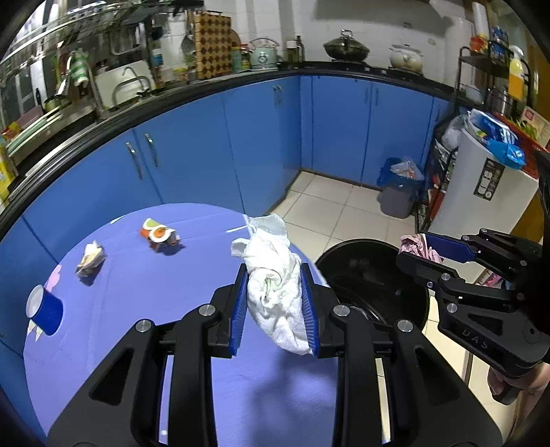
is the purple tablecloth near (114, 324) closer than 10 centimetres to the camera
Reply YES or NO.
NO
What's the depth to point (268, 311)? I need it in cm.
9.8
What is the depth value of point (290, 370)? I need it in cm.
16.9
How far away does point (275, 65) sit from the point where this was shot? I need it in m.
1.192
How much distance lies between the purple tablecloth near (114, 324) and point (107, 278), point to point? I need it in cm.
9.1
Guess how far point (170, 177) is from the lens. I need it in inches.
23.2
